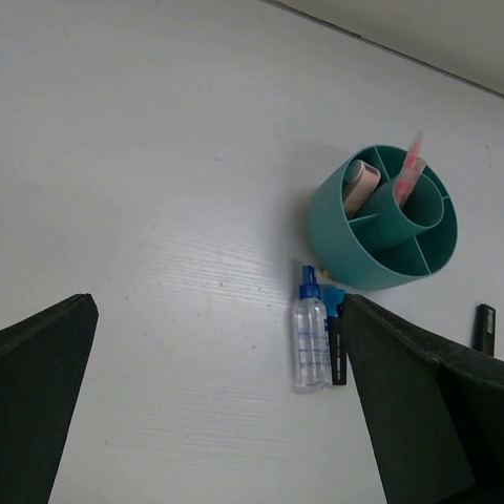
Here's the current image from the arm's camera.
How far does the hand have to reach forward to get level with the container near (357,268)?

17.0 centimetres

Please report the left/right offset of the container near (357,268) from the gripper.

right: 13.1 centimetres

